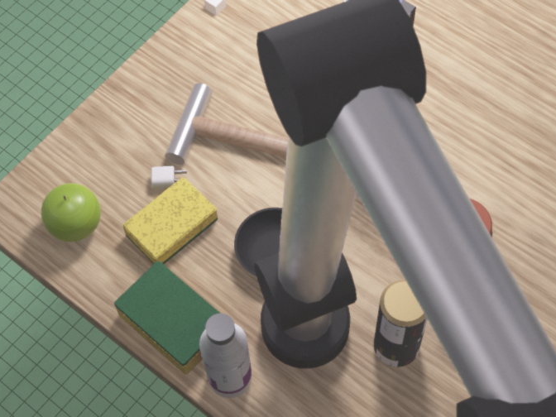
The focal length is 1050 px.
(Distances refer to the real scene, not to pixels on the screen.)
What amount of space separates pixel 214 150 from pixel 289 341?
11.56 inches

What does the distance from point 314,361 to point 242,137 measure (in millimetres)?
312

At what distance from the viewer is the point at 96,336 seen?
2.031 m

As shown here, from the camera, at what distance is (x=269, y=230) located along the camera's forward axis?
129.4 cm

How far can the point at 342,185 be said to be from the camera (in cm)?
79.9

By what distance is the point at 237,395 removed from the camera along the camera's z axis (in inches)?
47.09

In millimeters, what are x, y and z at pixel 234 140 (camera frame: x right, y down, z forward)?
(-55, -87, 1340)

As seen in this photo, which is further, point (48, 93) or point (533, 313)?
point (48, 93)

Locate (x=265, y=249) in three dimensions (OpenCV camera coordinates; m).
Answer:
(-0.016, 0.050, 1.283)

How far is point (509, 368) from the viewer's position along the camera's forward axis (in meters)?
0.635

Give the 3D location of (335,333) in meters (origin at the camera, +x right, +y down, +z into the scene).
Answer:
(0.065, 0.141, 1.197)

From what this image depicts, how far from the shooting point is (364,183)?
65.9 cm

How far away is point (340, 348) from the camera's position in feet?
3.957

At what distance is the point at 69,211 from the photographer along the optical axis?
1247 mm

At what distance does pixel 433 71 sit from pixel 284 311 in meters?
0.476

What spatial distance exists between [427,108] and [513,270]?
0.249 meters

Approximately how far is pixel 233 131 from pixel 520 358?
756mm

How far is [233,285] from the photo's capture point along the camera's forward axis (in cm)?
126.6

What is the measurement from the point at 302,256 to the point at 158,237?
1.160 ft
